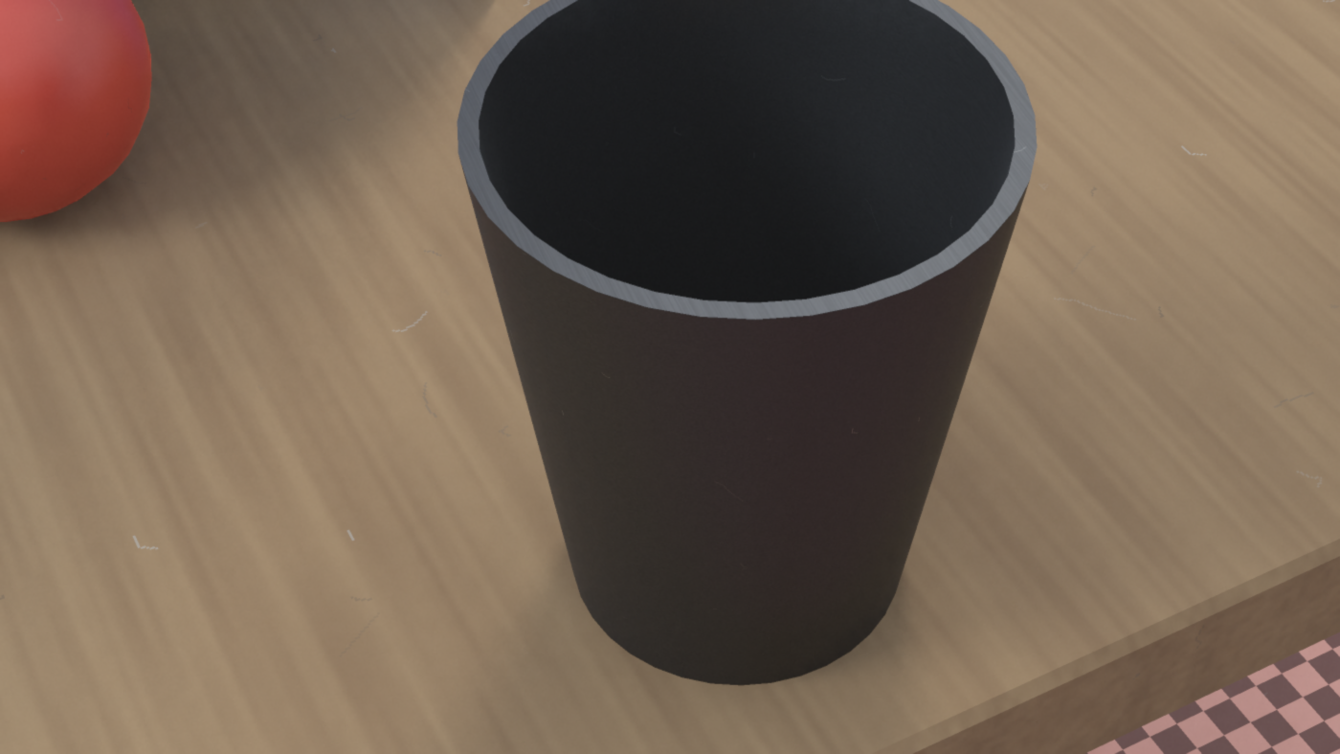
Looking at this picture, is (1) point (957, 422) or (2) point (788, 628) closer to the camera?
(2) point (788, 628)

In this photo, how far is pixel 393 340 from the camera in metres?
0.40

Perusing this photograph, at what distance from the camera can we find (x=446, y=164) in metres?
0.44

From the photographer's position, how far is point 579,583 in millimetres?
350

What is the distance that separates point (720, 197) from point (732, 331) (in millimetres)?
82

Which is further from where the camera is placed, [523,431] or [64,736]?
[523,431]

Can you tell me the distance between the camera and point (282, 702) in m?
0.34

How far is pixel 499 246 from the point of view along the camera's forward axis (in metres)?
0.28

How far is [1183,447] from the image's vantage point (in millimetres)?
379

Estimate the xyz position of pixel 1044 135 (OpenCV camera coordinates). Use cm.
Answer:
(7.9, -5.1, 44.1)

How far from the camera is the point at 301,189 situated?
16.96 inches

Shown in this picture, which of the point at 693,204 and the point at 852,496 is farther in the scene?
the point at 693,204

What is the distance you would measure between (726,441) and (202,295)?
0.16 meters

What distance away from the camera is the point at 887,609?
0.35 metres

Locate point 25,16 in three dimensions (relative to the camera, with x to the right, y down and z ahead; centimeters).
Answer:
(-11.9, -6.7, 38.8)

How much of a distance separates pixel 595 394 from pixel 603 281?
24 mm

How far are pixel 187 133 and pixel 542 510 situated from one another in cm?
13.2
